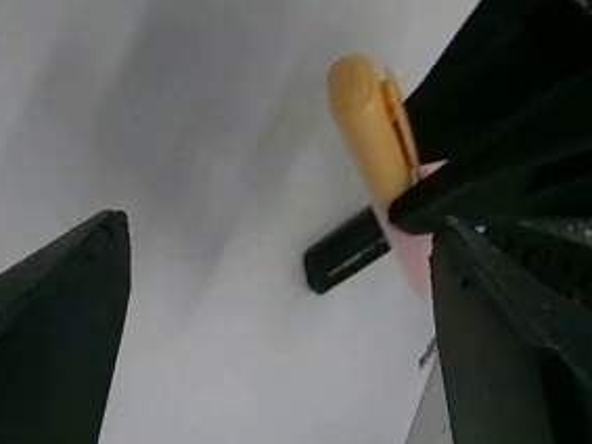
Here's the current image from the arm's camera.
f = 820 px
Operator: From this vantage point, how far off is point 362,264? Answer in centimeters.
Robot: Roughly 42.5 cm.
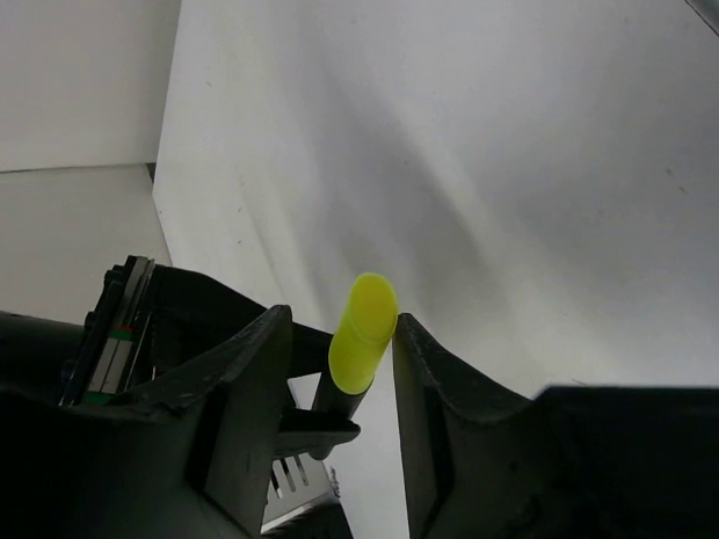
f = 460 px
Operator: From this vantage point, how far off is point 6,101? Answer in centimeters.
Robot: Roughly 61.6 cm.
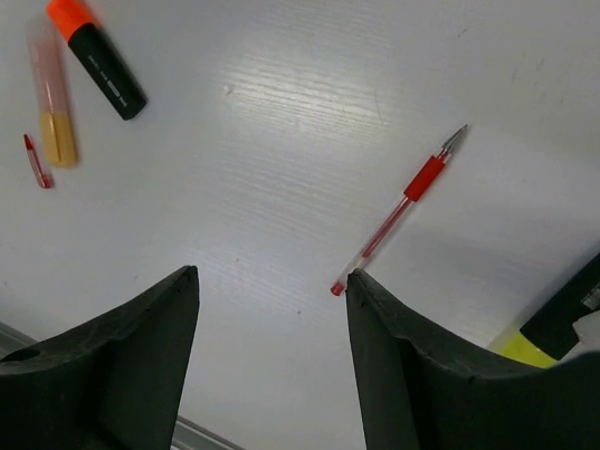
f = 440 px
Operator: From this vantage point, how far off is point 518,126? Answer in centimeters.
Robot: Roughly 25.4 cm.
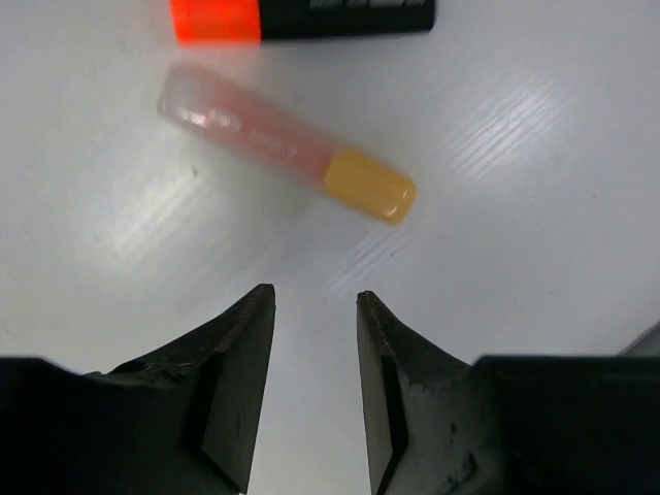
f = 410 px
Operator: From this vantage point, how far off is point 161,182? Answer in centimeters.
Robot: Roughly 18.3 cm.
